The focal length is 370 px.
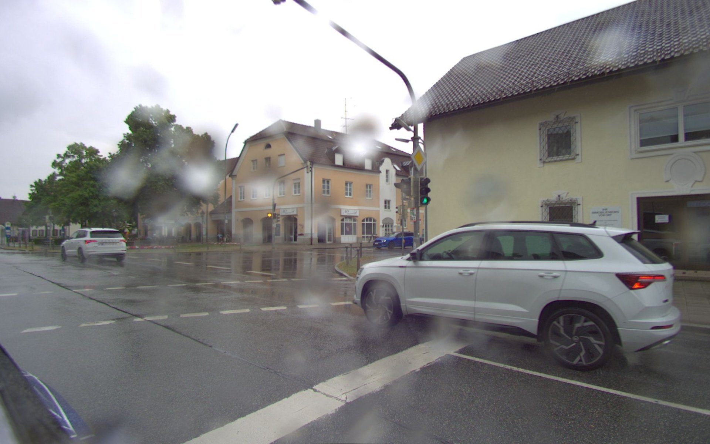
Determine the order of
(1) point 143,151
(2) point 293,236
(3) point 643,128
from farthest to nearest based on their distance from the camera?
(2) point 293,236 → (1) point 143,151 → (3) point 643,128

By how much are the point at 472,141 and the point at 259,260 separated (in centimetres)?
3074

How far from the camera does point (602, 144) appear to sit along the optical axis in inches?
470

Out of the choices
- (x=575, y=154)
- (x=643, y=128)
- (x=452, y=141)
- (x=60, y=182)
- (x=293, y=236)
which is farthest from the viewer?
(x=60, y=182)

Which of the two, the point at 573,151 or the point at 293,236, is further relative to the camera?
the point at 293,236

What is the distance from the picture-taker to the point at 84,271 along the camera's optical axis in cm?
1355

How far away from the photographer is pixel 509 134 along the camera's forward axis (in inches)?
548

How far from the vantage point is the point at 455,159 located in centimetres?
1538

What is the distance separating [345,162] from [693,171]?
106 ft

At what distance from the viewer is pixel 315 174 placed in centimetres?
3681

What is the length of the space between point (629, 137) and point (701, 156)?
5.84 ft

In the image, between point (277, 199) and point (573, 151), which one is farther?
point (277, 199)

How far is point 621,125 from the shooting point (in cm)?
1158

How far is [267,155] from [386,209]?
14782 mm

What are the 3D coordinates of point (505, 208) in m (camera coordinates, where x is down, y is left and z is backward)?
(-0.46, -5.90, -13.95)

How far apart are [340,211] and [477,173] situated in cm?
2475

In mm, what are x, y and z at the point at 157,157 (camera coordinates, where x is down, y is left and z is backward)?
(-5699, 17883, -34432)

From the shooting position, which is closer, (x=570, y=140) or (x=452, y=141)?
(x=570, y=140)

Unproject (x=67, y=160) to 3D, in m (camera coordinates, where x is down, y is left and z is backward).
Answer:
(-8.80, 42.27, -55.25)

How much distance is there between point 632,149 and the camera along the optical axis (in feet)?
37.4

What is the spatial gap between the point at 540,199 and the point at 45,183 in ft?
237

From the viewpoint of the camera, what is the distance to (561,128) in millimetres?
13244

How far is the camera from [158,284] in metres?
10.1
